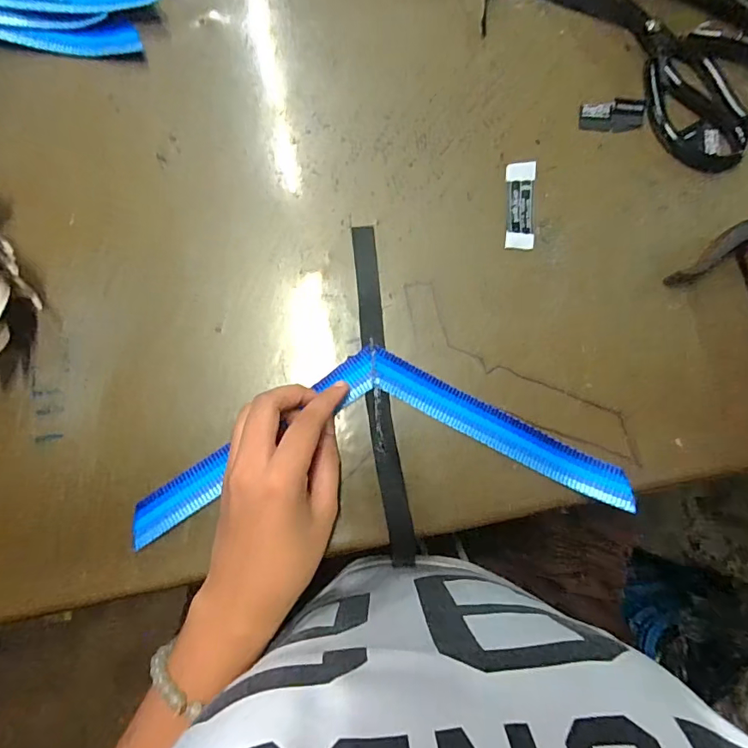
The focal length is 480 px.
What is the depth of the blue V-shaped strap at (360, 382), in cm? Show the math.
Edges: (132, 514), (627, 476)
Actual size ≈ 32.1 cm
Size in the image = √((627 − 132)² + (514 − 476)²) = 496 px
Depth = focal length × actual size / size in the image = 480 × 32.1 / 496 = 31.1 cm
